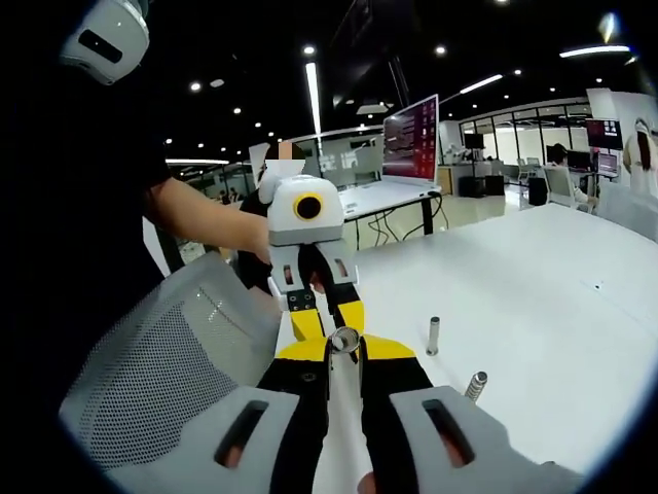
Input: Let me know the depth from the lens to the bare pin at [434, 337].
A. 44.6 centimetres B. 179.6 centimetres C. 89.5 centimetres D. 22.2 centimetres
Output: D. 22.2 centimetres
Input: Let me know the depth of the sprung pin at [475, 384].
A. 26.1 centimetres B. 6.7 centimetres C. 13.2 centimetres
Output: C. 13.2 centimetres
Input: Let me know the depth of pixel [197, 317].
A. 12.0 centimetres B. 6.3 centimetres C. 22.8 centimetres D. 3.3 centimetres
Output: C. 22.8 centimetres
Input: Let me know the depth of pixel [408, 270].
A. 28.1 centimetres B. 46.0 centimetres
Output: B. 46.0 centimetres
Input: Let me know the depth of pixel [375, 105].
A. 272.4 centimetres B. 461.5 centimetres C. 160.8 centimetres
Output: B. 461.5 centimetres
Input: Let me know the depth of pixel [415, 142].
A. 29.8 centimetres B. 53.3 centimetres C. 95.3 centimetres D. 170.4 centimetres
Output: B. 53.3 centimetres
